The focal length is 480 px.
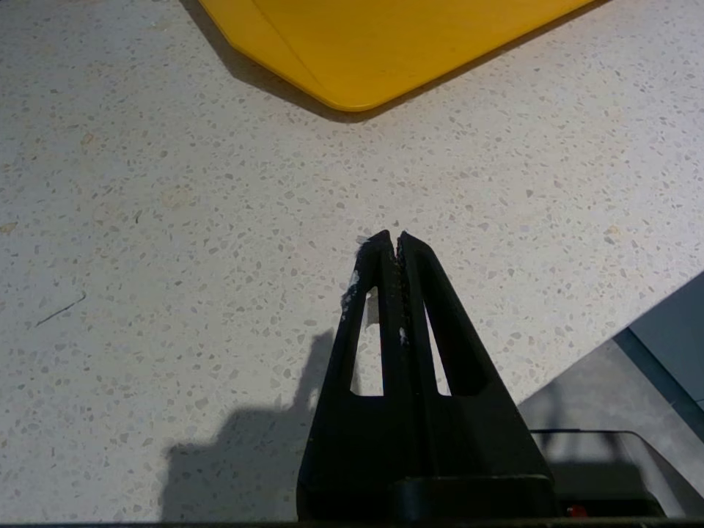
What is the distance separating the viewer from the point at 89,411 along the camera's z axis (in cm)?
20.9

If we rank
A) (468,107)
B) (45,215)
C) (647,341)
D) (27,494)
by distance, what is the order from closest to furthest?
(27,494) < (45,215) < (468,107) < (647,341)

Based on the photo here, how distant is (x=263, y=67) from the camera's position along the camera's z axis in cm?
28.8

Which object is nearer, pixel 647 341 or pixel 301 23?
pixel 301 23

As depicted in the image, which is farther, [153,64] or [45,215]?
[153,64]

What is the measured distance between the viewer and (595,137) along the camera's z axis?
0.270m

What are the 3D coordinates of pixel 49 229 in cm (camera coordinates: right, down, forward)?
(-15.3, -1.7, 24.2)

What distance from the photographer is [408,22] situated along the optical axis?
0.304 meters

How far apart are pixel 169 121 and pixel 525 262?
0.207 metres

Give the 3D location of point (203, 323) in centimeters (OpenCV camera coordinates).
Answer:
(-6.9, 2.8, 22.5)

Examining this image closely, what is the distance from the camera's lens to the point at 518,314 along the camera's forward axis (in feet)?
0.748

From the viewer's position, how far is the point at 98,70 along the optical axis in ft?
0.931

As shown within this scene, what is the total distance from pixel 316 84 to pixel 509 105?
4.39 inches

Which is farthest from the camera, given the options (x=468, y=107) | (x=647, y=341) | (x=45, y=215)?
(x=647, y=341)

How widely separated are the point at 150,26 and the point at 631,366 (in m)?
1.145

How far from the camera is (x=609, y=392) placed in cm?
104.9

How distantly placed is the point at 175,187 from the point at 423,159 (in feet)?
0.436

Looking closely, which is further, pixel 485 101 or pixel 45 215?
pixel 485 101

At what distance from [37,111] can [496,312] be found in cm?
27.3

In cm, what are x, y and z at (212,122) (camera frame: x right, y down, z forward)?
(-7.8, -7.9, 27.0)

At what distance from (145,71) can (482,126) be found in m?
0.199

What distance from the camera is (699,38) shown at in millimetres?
302

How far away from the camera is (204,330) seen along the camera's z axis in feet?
0.734
